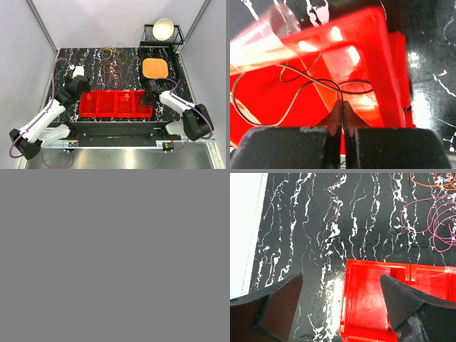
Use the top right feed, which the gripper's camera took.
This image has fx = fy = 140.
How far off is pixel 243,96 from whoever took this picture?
Roughly 10.7 cm.
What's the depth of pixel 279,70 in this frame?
Roughly 13.4 cm.
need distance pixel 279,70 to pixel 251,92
Roughly 3.3 cm.
